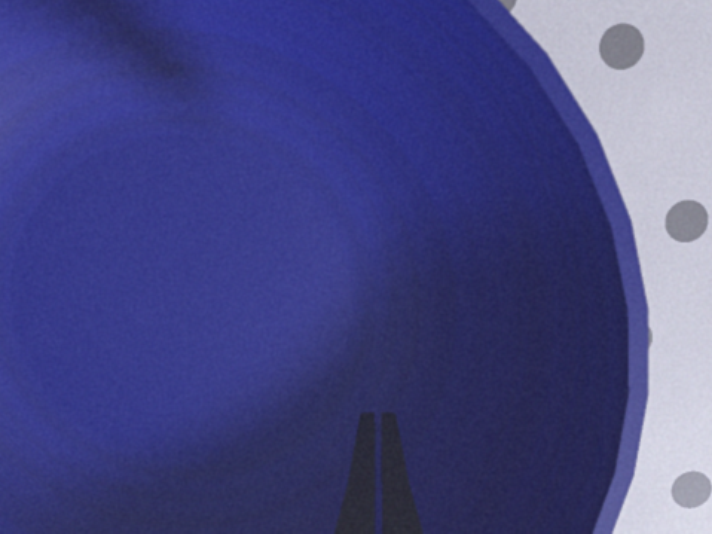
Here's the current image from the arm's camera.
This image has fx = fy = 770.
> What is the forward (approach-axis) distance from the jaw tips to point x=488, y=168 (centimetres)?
2.4 centimetres in the pointing direction.
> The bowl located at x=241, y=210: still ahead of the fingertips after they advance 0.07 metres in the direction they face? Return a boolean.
false
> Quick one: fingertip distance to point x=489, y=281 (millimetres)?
My estimate: 37 millimetres.
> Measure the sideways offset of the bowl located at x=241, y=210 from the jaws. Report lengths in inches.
Estimate: 1.0 inches to the left.
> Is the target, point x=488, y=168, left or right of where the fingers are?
Right, I think.
